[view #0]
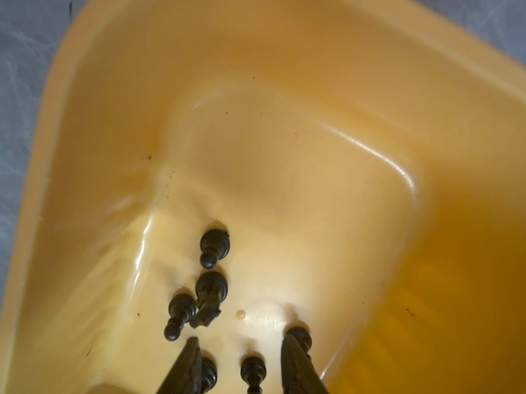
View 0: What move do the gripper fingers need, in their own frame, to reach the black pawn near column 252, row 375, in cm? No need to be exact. I can touch the black pawn near column 252, row 375 with my fingertips by moving 1 centimetre to the right, 6 centimetres down and 3 centimetres forward.
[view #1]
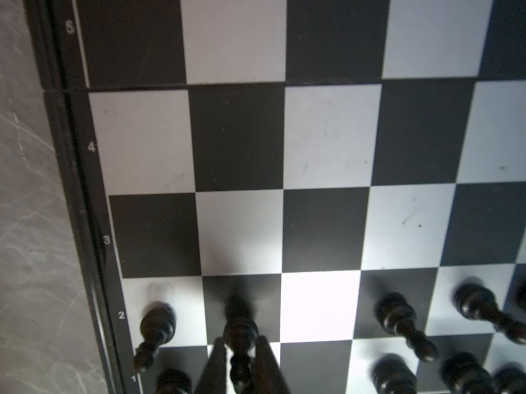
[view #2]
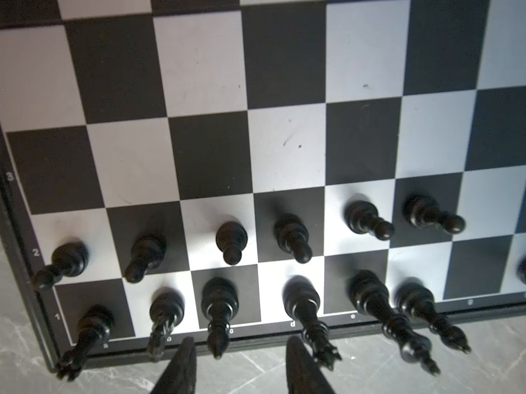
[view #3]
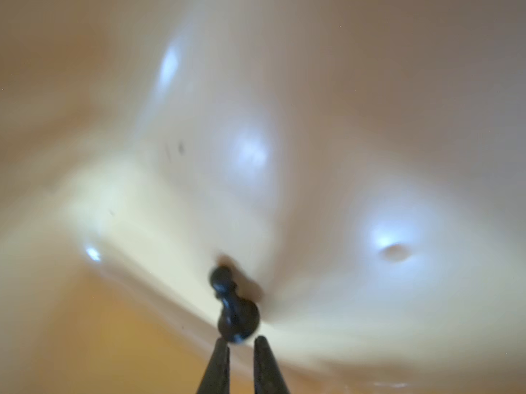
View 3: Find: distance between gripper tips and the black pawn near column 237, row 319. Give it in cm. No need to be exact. The black pawn near column 237, row 319 is located 1 centimetre from the end effector's fingertips.
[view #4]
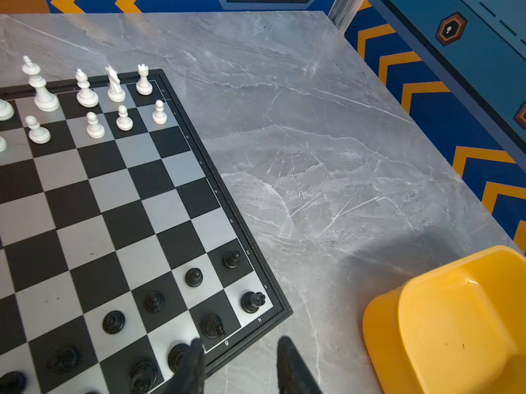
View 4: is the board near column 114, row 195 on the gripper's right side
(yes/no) No
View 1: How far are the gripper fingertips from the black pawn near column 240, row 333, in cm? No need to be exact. The black pawn near column 240, row 333 is located 1 centimetre from the end effector's fingertips.
